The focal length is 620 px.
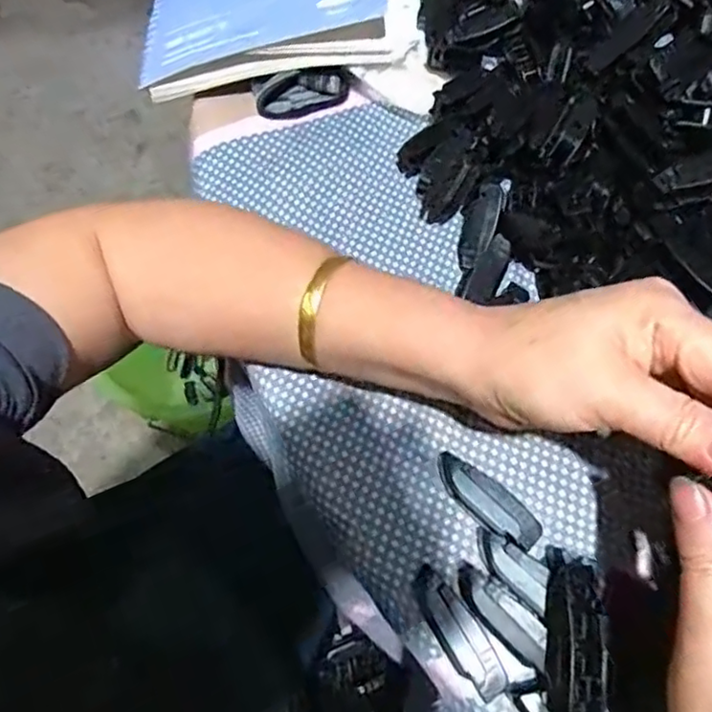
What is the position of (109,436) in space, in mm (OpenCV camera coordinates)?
(-449, 144, 1151)

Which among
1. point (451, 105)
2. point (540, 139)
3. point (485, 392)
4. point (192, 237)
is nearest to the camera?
point (485, 392)

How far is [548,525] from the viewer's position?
30.2cm

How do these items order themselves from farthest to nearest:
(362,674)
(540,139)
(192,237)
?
(362,674)
(540,139)
(192,237)

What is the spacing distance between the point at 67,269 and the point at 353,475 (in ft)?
0.566

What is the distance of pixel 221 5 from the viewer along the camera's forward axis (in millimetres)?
535

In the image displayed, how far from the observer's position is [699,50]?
299mm

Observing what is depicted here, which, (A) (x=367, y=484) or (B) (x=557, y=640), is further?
(A) (x=367, y=484)

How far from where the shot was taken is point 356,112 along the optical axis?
39.1 centimetres

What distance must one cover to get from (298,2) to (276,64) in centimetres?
24.8

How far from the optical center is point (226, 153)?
0.384 metres

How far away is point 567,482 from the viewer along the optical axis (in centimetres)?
30.9

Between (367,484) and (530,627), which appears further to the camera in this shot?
(367,484)

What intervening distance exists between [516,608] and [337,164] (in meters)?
0.265

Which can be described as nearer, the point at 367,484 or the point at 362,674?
the point at 367,484

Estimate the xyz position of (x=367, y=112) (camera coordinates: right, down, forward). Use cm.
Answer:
(0.7, -15.9, 38.9)

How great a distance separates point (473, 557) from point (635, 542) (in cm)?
7.8

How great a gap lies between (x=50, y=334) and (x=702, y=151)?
30.8 centimetres

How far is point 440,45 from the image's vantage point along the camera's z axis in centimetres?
38.4

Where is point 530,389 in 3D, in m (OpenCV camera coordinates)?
(0.061, 0.011, 0.217)

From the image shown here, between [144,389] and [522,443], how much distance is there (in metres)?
0.628

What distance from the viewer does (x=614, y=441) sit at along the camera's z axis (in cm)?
31.4

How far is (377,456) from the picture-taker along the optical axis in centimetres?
31.2
